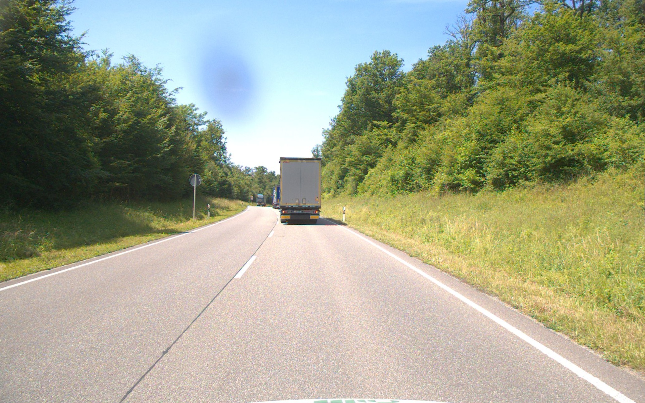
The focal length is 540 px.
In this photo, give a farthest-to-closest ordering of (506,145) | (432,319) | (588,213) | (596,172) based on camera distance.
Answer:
(506,145) → (596,172) → (588,213) → (432,319)

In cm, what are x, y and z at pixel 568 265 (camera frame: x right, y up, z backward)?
(485, -128, -1090)

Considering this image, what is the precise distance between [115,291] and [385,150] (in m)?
60.1

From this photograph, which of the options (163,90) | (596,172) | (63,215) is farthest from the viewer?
(163,90)

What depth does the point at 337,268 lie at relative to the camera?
12.0 metres

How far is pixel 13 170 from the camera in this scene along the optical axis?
77.6 ft

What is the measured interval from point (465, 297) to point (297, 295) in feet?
8.78

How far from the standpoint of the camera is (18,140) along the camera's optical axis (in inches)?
925

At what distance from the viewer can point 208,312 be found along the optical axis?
288 inches

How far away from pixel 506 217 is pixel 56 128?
20455 mm

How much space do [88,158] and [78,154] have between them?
2.61m

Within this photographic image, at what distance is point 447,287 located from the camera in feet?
31.7

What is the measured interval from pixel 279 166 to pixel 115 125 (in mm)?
11034

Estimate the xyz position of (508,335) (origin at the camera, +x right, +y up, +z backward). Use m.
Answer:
(2.07, -1.50, -6.21)

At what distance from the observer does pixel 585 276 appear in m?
10.2

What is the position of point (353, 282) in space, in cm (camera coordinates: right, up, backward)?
(49, -150, -1011)

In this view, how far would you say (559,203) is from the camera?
66.5ft

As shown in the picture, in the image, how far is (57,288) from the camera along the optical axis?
368 inches

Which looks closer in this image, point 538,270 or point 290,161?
point 538,270

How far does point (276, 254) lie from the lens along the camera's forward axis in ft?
50.1

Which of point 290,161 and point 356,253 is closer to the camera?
point 356,253

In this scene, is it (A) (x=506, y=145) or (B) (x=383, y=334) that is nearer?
(B) (x=383, y=334)

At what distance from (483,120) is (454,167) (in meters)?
3.76
